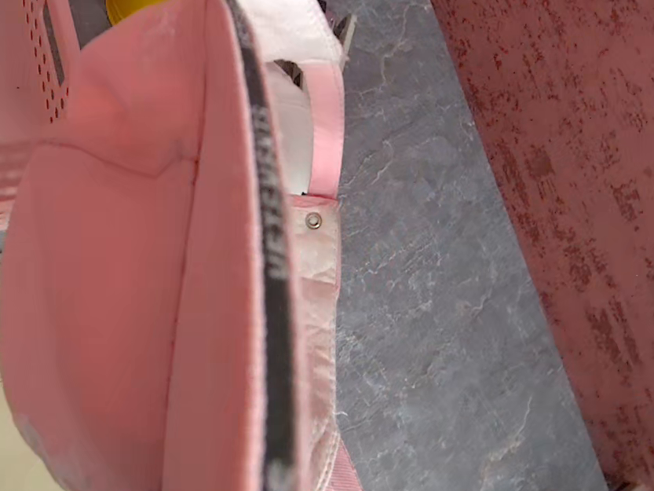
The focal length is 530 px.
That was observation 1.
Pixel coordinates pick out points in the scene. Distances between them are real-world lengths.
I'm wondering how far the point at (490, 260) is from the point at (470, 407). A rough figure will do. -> 18 cm or so.
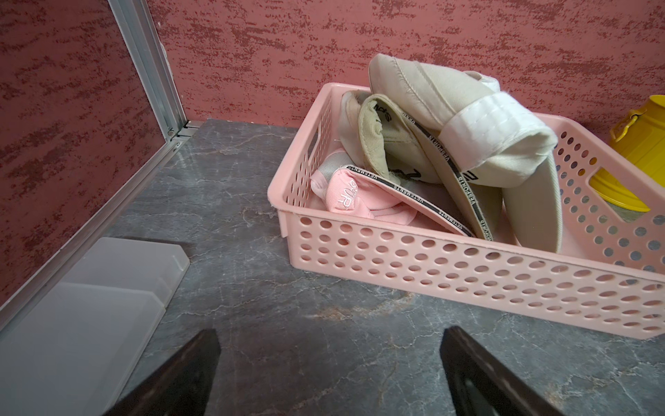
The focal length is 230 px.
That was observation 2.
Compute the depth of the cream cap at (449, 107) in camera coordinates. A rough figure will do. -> 15 cm, roughly.
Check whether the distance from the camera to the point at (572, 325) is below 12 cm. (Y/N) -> N
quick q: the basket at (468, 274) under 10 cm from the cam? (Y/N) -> N
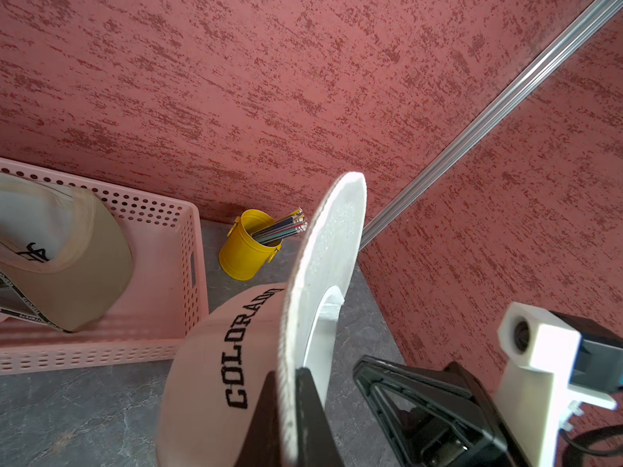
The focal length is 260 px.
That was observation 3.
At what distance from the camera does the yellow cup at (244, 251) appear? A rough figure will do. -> I'd say 51 cm.
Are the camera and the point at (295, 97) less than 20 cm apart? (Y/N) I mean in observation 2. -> N
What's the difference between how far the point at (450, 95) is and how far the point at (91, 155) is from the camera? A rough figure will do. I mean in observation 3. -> Close to 20 cm.
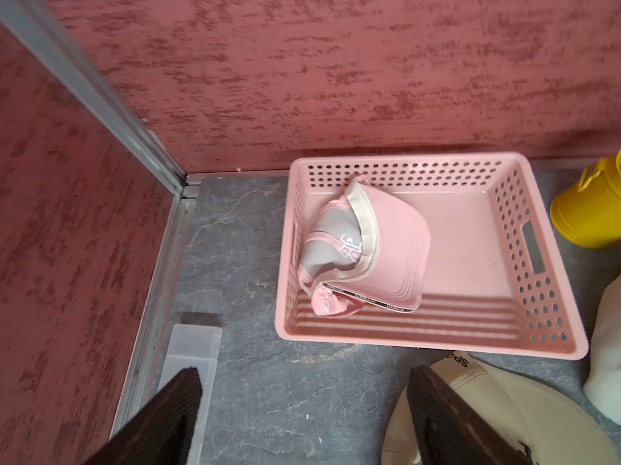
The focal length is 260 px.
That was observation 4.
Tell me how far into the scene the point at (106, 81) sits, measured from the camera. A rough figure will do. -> Depth: 37 cm.
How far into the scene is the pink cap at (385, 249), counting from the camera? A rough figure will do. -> It's 41 cm away.
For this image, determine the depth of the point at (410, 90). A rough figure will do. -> Maybe 37 cm.
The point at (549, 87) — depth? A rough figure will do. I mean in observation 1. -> That's 78 cm.
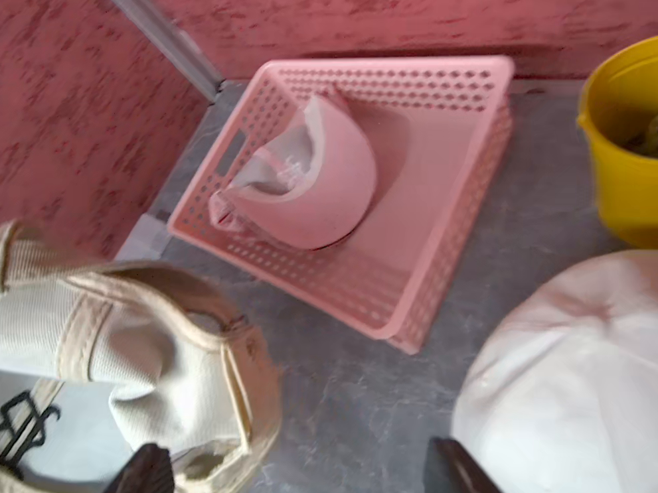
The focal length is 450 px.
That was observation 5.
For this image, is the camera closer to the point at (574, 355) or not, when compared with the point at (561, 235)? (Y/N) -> Y
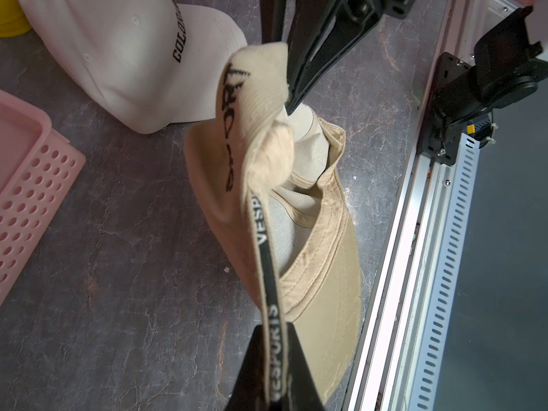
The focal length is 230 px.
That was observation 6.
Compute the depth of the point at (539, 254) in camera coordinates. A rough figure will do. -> 41 cm from the camera.
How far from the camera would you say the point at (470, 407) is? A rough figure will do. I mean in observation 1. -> Roughly 65 cm from the viewpoint.
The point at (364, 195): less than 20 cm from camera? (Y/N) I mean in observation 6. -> N
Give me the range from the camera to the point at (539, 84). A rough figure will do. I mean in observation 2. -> 38 cm from the camera.
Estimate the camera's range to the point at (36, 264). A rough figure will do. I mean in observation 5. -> The camera is 17 cm from the point at (36, 264).
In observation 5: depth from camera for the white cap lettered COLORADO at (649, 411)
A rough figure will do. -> About 23 cm.
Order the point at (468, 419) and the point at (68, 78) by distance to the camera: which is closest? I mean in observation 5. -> The point at (468, 419), it seems.
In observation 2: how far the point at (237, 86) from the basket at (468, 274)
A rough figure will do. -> Straight line: 42 cm.
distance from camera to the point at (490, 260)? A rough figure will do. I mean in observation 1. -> 74 cm.
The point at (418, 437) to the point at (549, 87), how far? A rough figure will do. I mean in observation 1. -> That's roughly 45 cm.
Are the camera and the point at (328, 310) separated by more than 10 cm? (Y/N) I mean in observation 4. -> Y
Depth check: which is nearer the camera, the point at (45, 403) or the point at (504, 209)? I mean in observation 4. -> The point at (45, 403) sits closer.
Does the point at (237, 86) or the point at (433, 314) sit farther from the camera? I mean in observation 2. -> The point at (237, 86) is more distant.
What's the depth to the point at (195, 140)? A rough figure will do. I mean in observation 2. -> Depth: 36 cm.
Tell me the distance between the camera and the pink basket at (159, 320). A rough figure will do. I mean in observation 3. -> 40 cm, roughly.
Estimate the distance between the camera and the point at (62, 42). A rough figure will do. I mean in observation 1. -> That's 35 cm.
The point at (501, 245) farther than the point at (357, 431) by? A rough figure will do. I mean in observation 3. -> 15 cm, approximately.
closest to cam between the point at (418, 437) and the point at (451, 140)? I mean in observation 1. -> The point at (418, 437) is closest.
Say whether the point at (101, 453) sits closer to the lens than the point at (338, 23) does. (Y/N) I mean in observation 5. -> Y
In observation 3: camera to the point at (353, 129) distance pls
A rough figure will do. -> It's about 59 cm away.
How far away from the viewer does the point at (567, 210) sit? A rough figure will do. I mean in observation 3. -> 59 cm.
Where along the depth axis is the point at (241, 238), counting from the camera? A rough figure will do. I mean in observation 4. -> Its depth is about 46 cm.
